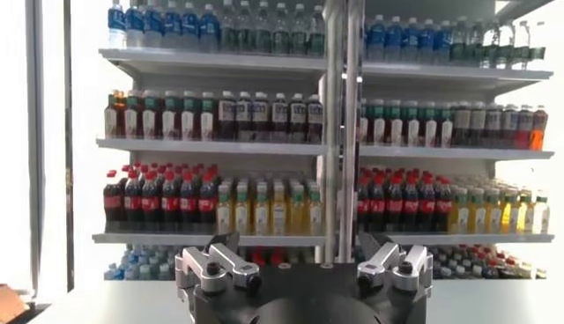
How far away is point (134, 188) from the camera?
110.2 cm

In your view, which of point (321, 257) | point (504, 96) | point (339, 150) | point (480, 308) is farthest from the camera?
point (504, 96)

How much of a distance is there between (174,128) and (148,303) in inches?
29.85

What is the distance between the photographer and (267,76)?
4.376 feet

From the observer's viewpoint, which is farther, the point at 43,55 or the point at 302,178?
the point at 43,55

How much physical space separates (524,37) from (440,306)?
1.394 metres

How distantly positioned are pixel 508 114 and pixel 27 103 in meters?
2.422

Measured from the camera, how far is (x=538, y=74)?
4.108ft

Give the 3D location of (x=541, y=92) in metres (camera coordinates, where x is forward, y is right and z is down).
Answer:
(1.359, 1.224, -0.352)

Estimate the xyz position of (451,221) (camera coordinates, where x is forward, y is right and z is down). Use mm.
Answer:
(1217, 715, 231)

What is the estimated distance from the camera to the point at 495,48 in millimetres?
1268

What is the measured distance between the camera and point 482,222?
120.3cm

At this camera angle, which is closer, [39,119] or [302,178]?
[302,178]

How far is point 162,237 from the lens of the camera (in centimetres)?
109.7

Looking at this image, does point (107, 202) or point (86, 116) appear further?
point (86, 116)

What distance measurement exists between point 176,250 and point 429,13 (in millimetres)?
1793

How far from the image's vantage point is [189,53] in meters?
1.155

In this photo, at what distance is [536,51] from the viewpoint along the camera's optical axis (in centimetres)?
127.2

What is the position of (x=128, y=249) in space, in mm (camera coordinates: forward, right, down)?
(1324, -705, 380)

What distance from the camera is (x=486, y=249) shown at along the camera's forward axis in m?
1.327

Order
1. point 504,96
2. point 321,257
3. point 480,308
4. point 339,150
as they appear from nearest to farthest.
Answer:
point 480,308
point 339,150
point 321,257
point 504,96

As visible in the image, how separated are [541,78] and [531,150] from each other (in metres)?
0.325

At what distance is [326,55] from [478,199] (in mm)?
875
